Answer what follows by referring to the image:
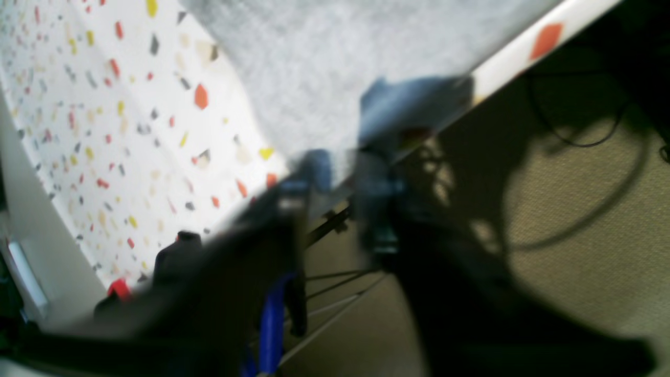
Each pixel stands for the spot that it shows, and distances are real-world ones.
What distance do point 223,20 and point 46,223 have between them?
1.329ft

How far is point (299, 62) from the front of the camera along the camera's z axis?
12.3cm

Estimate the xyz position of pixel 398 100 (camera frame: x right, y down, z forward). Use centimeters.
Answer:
(2.1, -3.3, 10.3)

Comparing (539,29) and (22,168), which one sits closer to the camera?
(539,29)

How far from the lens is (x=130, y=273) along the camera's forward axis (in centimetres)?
27.0

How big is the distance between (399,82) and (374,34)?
20 millimetres

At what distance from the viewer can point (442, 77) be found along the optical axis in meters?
0.097

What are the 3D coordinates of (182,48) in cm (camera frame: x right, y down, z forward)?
(-8.7, -7.9, 15.6)

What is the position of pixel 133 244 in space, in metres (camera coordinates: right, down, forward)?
(-0.183, 0.047, 0.250)

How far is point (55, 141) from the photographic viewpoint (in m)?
0.272

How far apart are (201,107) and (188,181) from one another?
5.2 centimetres

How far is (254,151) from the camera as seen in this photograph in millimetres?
150

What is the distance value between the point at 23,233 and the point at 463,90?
25.39 inches

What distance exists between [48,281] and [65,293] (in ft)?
0.207

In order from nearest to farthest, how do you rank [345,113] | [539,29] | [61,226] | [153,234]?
[539,29]
[345,113]
[153,234]
[61,226]

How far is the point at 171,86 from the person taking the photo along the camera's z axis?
0.552 ft

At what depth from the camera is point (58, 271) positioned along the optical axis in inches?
15.38

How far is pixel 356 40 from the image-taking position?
108 mm

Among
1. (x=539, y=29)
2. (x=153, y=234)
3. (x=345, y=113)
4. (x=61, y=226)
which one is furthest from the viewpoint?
(x=61, y=226)

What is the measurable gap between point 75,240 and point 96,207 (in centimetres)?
9.1

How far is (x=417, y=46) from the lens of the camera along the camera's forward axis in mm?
98

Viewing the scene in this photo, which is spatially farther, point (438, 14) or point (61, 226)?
point (61, 226)

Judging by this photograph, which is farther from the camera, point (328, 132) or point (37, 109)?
point (37, 109)
